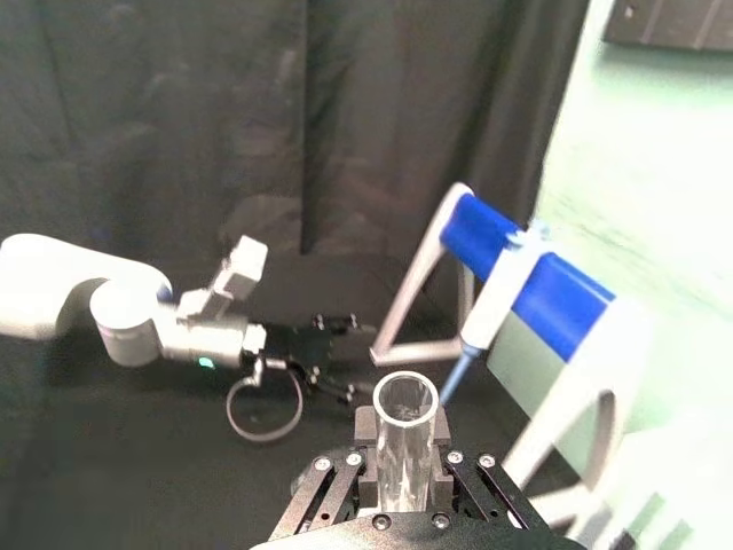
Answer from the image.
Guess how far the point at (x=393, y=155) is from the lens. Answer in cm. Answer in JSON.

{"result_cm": 87.4}

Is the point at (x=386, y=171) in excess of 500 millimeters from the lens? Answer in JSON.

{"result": true}

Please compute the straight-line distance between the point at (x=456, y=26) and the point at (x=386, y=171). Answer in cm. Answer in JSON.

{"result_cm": 27.7}

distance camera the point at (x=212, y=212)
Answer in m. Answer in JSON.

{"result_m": 0.831}

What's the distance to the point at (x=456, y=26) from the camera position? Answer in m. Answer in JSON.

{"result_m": 0.772}

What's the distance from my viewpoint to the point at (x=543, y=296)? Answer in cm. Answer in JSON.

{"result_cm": 42.0}

